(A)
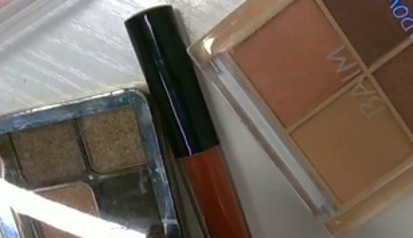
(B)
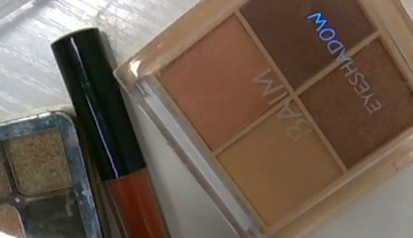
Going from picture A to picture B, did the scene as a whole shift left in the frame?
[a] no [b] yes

b

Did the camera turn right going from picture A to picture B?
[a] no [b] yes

b

